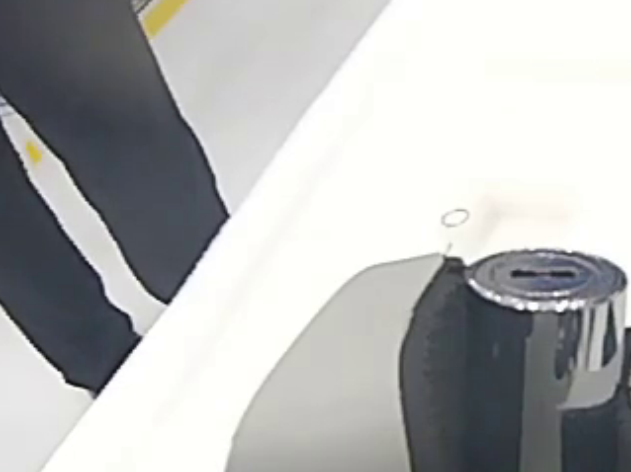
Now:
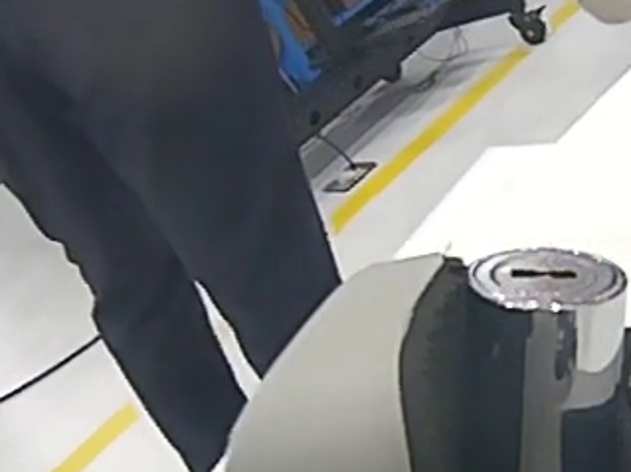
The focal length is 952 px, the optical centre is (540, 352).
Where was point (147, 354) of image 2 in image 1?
out of view
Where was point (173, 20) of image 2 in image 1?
out of view
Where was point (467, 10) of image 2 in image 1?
out of view
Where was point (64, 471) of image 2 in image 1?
out of view
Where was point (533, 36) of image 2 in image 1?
out of view
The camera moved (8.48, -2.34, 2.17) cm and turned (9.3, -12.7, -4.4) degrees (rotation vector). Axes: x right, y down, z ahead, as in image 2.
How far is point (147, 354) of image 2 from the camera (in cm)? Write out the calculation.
Match in image 1: out of view, so can't triangulate
Estimated depth: about 110.2 cm
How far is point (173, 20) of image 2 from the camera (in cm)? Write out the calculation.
Match in image 1: out of view, so can't triangulate
Estimated depth: about 81.2 cm
